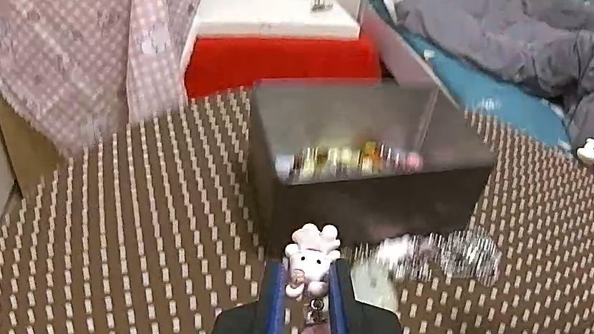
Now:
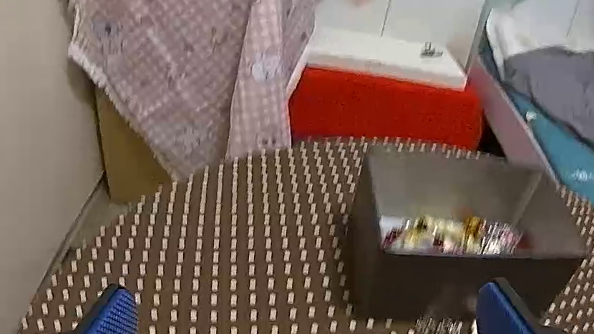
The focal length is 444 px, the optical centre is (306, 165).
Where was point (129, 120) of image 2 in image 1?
[30, 120]
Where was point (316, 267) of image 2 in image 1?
[221, 217]
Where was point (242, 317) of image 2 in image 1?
[155, 278]
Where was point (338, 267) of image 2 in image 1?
[244, 213]
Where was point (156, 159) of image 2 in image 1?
[62, 156]
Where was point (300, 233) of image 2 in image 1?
[201, 186]
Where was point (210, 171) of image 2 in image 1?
[105, 141]
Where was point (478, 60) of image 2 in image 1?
[369, 8]
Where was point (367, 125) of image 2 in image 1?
hidden
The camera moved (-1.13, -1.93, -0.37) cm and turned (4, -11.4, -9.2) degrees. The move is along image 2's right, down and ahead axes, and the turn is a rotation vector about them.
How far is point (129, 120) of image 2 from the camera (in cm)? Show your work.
In image 1: (30, 120)
Lens distortion: too large to triangulate
Depth by eye: about 107.2 cm
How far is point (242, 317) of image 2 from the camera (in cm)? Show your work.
In image 1: (155, 278)
Lens distortion: too large to triangulate
Depth by eye: about 25.1 cm
